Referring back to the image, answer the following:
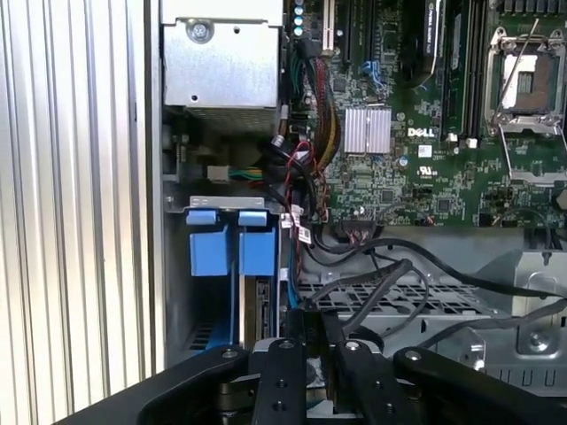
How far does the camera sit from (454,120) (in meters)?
0.322

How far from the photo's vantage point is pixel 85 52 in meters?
0.349

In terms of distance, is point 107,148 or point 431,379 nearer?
point 431,379

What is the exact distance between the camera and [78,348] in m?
0.374

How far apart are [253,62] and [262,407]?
0.171 meters

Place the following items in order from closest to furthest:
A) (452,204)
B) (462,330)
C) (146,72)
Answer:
(146,72)
(462,330)
(452,204)

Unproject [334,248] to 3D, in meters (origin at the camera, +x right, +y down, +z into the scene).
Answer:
(0.050, 0.030, 0.344)

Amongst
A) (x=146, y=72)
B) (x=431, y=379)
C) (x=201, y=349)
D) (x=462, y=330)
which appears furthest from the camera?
(x=201, y=349)

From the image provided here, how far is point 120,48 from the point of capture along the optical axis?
1.154 feet

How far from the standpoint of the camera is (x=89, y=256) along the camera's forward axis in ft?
1.204

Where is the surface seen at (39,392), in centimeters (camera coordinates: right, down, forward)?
(-26.4, 19.0, 37.6)

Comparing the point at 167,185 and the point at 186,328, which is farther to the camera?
the point at 186,328

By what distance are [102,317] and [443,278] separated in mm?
362

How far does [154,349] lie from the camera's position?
206 millimetres

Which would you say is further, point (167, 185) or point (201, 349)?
point (201, 349)

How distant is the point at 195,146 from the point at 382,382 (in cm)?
19.1

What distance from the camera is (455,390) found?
8.4cm

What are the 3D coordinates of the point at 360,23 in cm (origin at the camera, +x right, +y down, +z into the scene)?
(7.3, -18.2, 32.7)

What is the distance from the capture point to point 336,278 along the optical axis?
1.187 ft

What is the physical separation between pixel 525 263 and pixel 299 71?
0.797 ft

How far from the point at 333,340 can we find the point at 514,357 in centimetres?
24.9

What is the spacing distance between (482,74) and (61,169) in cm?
42.6

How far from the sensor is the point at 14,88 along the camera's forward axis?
0.348 metres
